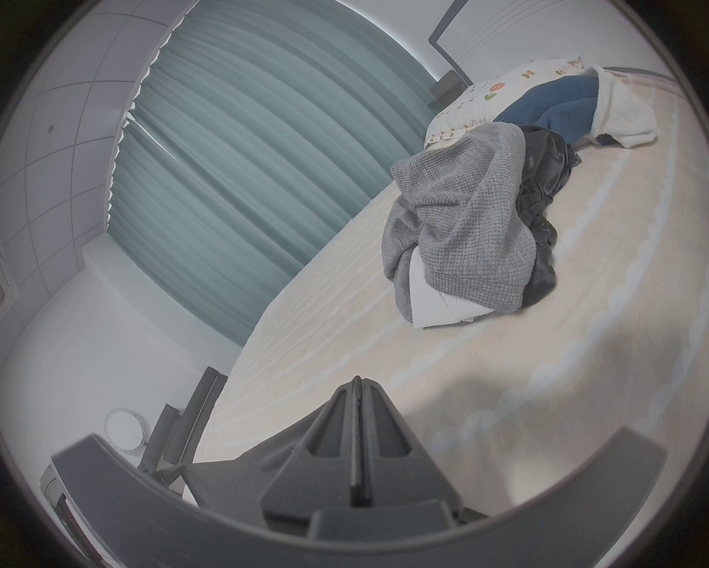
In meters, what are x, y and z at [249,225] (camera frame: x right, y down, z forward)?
(-0.856, -0.483, 1.409)

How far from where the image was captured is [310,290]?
758 mm

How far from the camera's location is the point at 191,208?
130.0 cm

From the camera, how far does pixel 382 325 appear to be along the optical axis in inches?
10.85

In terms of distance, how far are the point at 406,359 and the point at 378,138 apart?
134.7 centimetres

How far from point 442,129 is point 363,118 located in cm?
67.9

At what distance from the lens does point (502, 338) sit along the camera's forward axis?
13.7cm

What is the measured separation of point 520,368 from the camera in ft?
0.36

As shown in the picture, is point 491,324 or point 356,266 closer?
point 491,324

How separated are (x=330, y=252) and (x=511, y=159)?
86.2 centimetres

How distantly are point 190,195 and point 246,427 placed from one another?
5.928 ft

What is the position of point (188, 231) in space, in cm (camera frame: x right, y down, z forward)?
(-155.6, -49.5, 142.4)

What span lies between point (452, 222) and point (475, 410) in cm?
15.6

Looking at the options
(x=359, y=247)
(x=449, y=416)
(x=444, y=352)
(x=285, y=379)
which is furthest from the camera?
(x=359, y=247)

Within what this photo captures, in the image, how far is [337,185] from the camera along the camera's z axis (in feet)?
4.07

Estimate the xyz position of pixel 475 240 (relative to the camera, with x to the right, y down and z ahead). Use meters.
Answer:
(0.092, -0.033, 0.128)

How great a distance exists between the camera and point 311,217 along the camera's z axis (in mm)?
1377

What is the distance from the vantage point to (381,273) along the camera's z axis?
383 millimetres

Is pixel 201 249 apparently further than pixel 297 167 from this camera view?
Yes

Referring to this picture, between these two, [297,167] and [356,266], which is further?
[297,167]

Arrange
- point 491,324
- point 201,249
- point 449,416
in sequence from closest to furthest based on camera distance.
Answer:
point 449,416, point 491,324, point 201,249

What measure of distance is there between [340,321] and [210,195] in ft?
5.41

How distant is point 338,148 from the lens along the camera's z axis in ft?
3.62
